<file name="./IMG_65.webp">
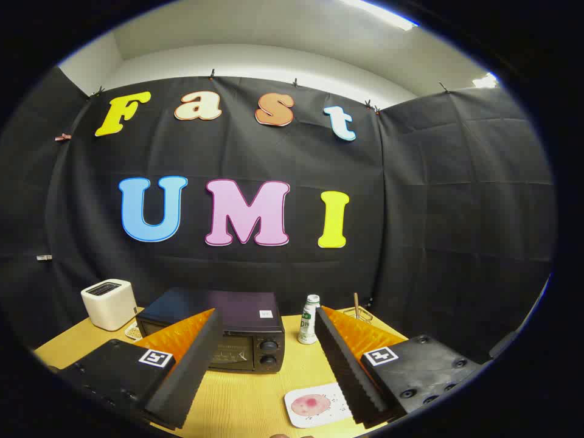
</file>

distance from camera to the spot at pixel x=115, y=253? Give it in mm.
614 mm, roughly.

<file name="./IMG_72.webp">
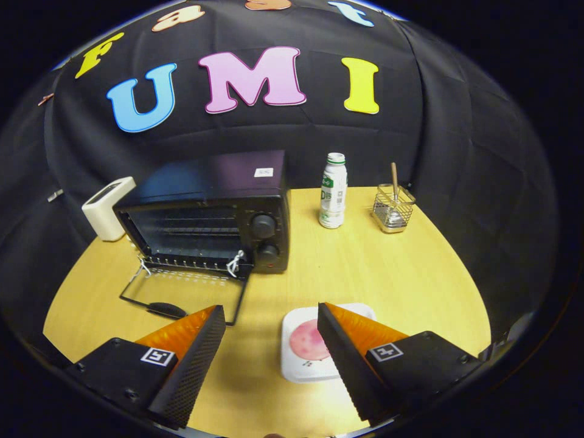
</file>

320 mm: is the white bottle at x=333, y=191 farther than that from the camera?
yes

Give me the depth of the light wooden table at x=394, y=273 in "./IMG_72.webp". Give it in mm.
Maybe 355 mm.

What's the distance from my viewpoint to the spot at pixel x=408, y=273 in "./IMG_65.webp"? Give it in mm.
Around 931 mm.

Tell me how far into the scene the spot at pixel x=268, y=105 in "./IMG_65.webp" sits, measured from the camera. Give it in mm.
Its depth is about 925 mm.

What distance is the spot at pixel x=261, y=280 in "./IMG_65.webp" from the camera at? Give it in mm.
Approximately 837 mm.

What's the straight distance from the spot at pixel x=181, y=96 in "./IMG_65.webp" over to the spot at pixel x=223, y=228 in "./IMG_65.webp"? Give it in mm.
It comes to 871 mm.

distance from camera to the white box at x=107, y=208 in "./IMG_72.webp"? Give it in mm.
Maybe 398 mm.

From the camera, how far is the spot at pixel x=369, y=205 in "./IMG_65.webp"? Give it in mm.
About 1076 mm.

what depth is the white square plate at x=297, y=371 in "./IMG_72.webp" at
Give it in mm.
It's roughly 206 mm from the lens.

